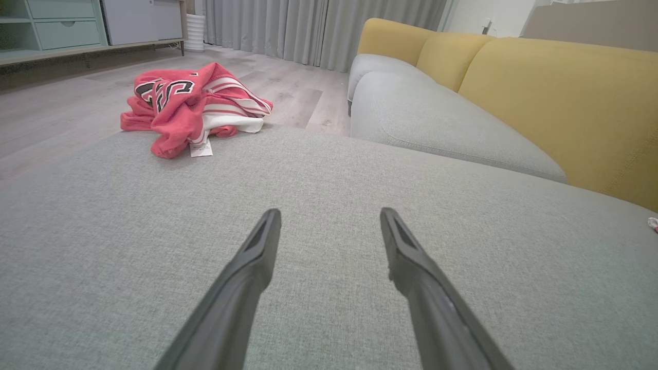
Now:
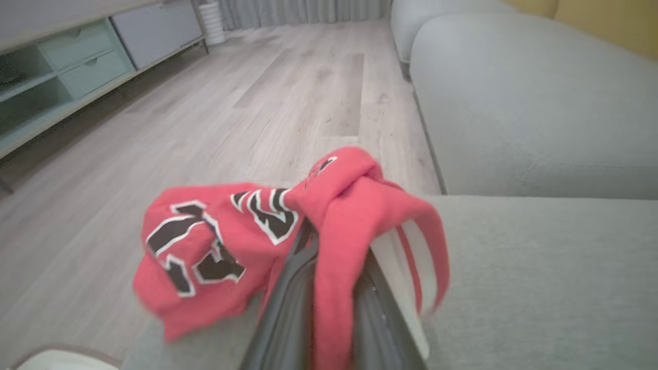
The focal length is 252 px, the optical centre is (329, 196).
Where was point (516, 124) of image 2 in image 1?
[388, 121]
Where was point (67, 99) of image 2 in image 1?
[32, 47]
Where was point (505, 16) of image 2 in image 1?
[420, 80]
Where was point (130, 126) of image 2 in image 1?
[87, 88]
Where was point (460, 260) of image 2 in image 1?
[311, 137]
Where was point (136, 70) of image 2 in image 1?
[109, 45]
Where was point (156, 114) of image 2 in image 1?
[117, 86]
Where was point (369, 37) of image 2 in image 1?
[331, 81]
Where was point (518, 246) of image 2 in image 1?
[345, 140]
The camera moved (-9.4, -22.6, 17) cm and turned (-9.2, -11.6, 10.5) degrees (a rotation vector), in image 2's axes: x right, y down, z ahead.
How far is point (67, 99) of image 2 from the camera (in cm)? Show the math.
Same point in image 1: (32, 47)
Lens distortion: too large to triangulate
Estimated depth ~ 129.0 cm
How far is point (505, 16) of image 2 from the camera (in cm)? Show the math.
Same point in image 1: (420, 80)
Lens distortion: too large to triangulate
Estimated depth ~ 96.0 cm
